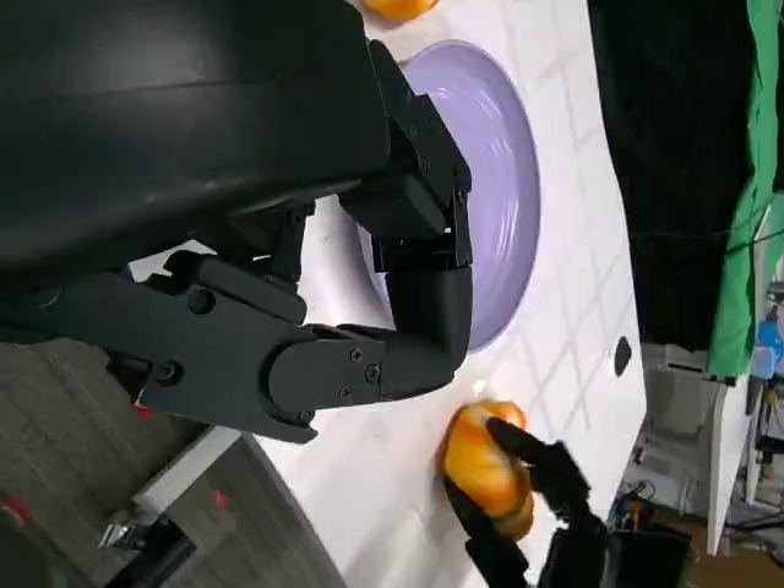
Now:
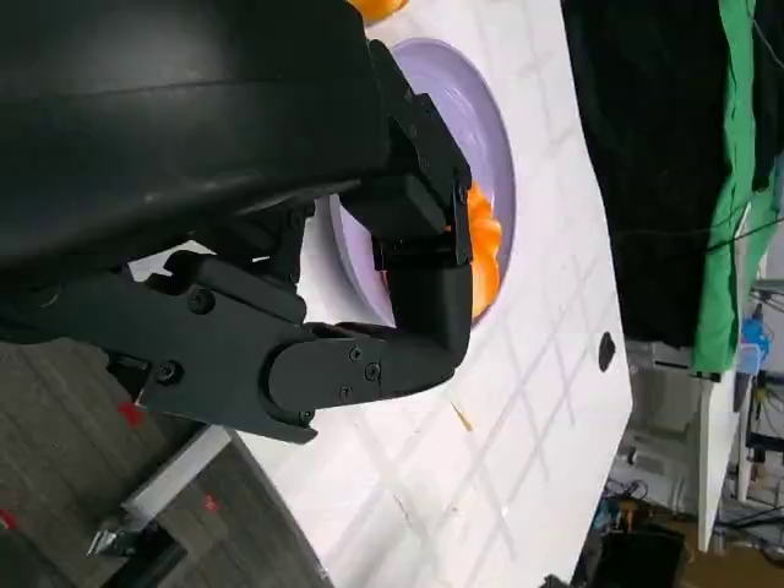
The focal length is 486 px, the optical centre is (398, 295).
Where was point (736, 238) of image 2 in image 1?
[756, 240]
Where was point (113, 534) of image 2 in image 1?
[124, 527]
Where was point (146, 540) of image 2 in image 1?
[156, 534]
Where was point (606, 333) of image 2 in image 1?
[623, 337]
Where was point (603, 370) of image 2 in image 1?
[618, 374]
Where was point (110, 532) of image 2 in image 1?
[121, 525]
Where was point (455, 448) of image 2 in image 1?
hidden
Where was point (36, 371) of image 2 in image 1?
[49, 365]
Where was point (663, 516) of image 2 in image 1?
[669, 516]
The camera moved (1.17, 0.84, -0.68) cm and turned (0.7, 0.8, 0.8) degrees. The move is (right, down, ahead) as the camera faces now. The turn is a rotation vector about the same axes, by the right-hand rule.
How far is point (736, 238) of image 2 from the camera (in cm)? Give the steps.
Match in image 1: (756, 240)
Lens distortion: small
Corrected for the turn = (756, 240) rotated by (-0.7, -0.8, -0.8) degrees = (744, 242)
Disparity in x = 744 - 736 = 8 px, too small to triangulate
Depth ≈ 93.6 cm
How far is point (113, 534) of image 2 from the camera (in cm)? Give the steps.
Match in image 1: (124, 527)
Lens distortion: small
Corrected for the turn = (124, 527) rotated by (-0.7, -0.8, -0.8) degrees = (117, 540)
Disparity in y = 540 - 534 = 6 px, too small to triangulate
Depth ≈ 84.3 cm
